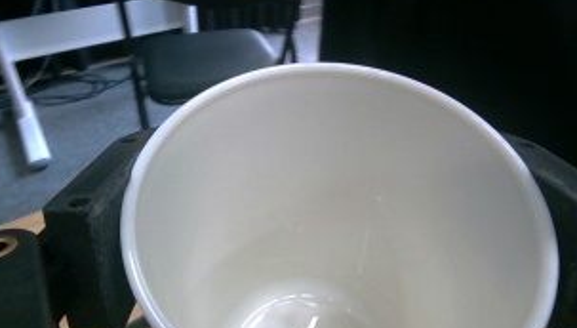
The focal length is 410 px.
Prompt: Report the depth value at point (160, 197). Round it. Reply in plain English.
Response: Point (160, 197) appears at a camera distance of 3 inches.

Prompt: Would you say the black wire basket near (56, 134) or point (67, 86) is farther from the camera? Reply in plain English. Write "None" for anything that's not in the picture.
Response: None

Prompt: In terms of distance from the camera, does point (94, 119) exceed point (480, 84)? (Y/N)
Response: Y

